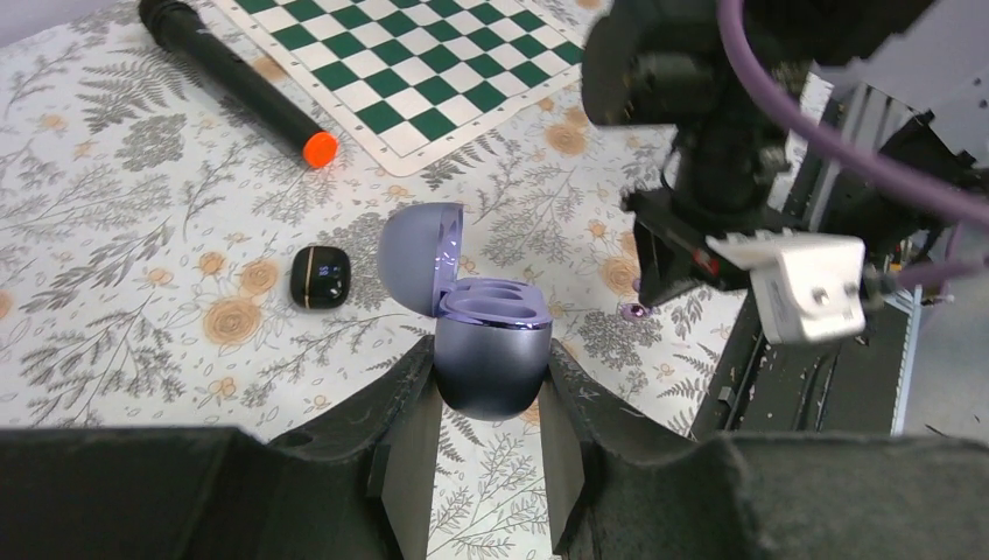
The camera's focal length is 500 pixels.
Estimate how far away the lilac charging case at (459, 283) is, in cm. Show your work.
True size ≈ 5.2 cm
Opposite edges: (418, 204), (525, 408)
Size in the image = √((525 - 418)² + (408 - 204)²) = 230 px
Distance = focal length × true size / size in the image = 500 × 5.2 / 230 = 11.3 cm
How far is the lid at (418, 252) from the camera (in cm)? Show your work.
True size ≈ 2.4 cm
Opposite edges: (410, 309), (426, 203)
Size in the image = √((426 - 410)² + (309 - 203)²) = 107 px
Distance = focal length × true size / size in the image = 500 × 2.4 / 107 = 11.2 cm
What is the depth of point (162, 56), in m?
0.496
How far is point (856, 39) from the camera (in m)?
0.216
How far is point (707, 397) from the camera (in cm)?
41.4
